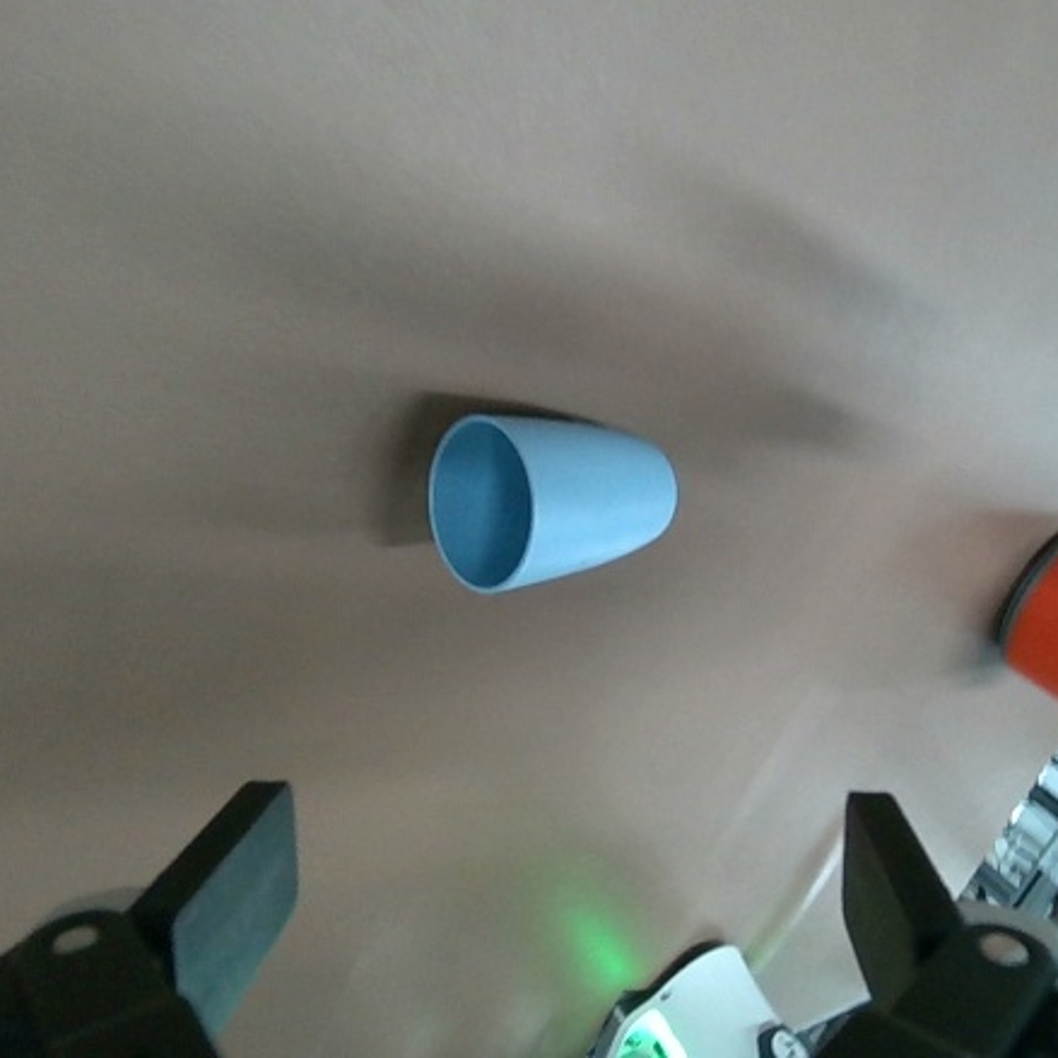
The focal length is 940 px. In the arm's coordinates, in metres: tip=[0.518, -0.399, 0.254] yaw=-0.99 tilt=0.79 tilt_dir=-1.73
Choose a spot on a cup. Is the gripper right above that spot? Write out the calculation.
Cup: at (538, 502)
Going straight down, the gripper lands at: (177, 353)
Gap right in the image ≈ 0.105 m
Gap up in the image ≈ -0.073 m
Image right, in the arm's axes = (cos(yaw), sin(yaw)) = (cos(-0.99), sin(-0.99)) = (0.549, -0.836)
Image up, in the arm's axes = (-sin(yaw), cos(yaw)) = (0.836, 0.549)
Move = gap right × image right + gap up × image up = 0.105 × (0.549, -0.836) + (-0.073) × (0.836, 0.549) = (-0.003, -0.128) m
Goal = tip + move = (0.518, -0.399) + (-0.003, -0.128) = (0.515, -0.527) m
Distance to move = √((-0.003)² + (-0.128)²) = 0.128 m
Lined up (within 0.02 m)? 0.128 ≥ 0.02, so no
